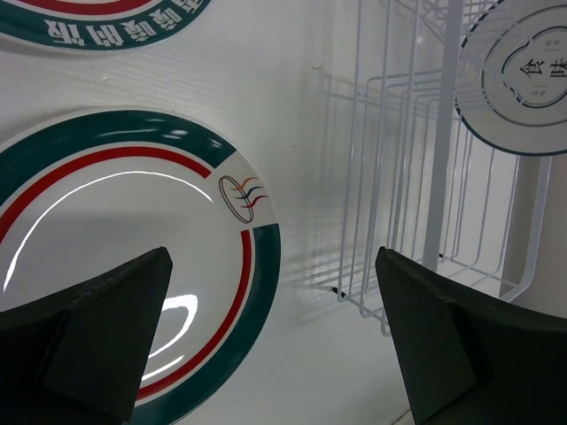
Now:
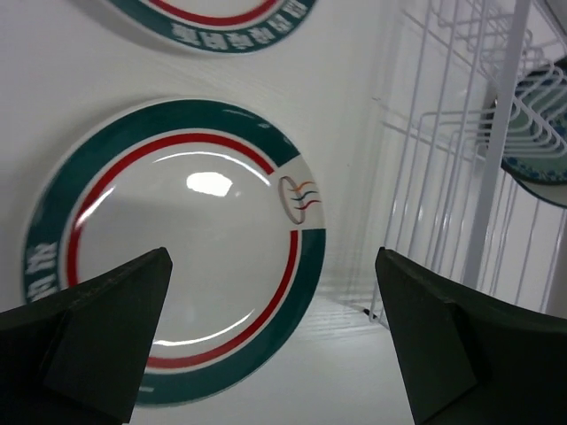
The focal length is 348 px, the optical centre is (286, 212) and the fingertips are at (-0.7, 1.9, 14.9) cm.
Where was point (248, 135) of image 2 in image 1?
[173, 140]
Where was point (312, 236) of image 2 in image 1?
[264, 233]
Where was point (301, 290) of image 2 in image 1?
[262, 289]
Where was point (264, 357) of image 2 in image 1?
[232, 364]
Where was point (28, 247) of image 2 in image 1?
out of view
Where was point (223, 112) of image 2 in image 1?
[137, 121]
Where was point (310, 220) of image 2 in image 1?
[260, 217]
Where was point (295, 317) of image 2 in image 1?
[260, 317]
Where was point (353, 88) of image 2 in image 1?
[289, 60]
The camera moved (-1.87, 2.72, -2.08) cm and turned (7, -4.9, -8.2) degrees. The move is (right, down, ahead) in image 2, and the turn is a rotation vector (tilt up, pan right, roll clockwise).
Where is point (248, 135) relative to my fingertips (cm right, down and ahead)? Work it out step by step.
In image 1: (173, 140)
Lens distortion: small
With the camera's turn undone = (173, 140) rotated by (-7, 4.9, 8.2) degrees = (215, 172)
Disparity in y = 172 - 135 = 37 px
Pixels from centre = 172 - 212 = -40 px
Depth = (focal length * move down - pixels from centre * move ahead) / disparity = (348 * 2.72 - (-40) * (-2.08)) / 37 = (946.56 - 83.2) / 37 = 863.36 / 37 = 23.3 cm
Right of the camera = (x - centre x) * depth / focal length = (248 - 286) * 23.3 / 348 = -2.5 cm
Down from the camera = (y - centre y) * depth / focal length = (135 - 212) * 23.3 / 348 = -5.2 cm
From the fingertips = (right, down, depth) - fingertips = (-2.5, -5.2, 23.3) - (-0.7, 1.9, 14.9) = (-1.8, -7.1, 8.4) cm
Is that point where the fingertips would close? no
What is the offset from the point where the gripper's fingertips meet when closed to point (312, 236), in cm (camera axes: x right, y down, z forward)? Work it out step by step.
In image 1: (264, 233)
Lens distortion: small
With the camera's turn undone = (264, 233) rotated by (-7, 4.9, 8.2) degrees = (288, 275)
Disparity in y = 275 - 236 = 39 px
Pixels from centre = 275 - 212 = 63 px
Depth = (focal length * move down - pixels from centre * move ahead) / disparity = (348 * 2.72 - 63 * (-2.08)) / 39 = (946.56 - (-131.04)) / 39 = 1077.6 / 39 = 27.6 cm
Right of the camera = (x - centre x) * depth / focal length = (312 - 286) * 27.6 / 348 = 2.1 cm
Down from the camera = (y - centre y) * depth / focal length = (236 - 212) * 27.6 / 348 = 1.9 cm
From the fingertips = (right, down, depth) - fingertips = (2.1, 1.9, 27.6) - (-0.7, 1.9, 14.9) = (2.8, 0.0, 12.7) cm
Is that point where the fingertips would close? no
